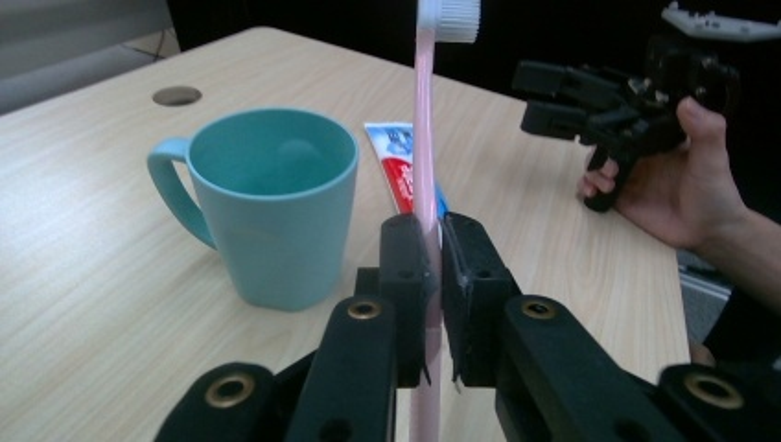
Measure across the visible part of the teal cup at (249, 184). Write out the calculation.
Actual span ≈ 11.0 cm
Opposite edges: (237, 292), (258, 109)
Span in the image = √((258 − 237)² + (292 − 109)²) = 184 px
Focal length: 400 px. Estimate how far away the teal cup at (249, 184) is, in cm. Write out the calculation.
Depth = focal length × actual span ÷ span in the image = 400 × 11.0 ÷ 184 = 23.9 cm
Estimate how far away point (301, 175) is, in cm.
26.3
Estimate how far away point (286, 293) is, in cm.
23.6
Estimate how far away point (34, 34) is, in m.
1.164
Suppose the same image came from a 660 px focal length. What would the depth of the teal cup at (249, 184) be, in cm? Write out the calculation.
Depth = focal length × actual span ÷ span in the image = 660 × 11.0 ÷ 184 = 39.5 cm
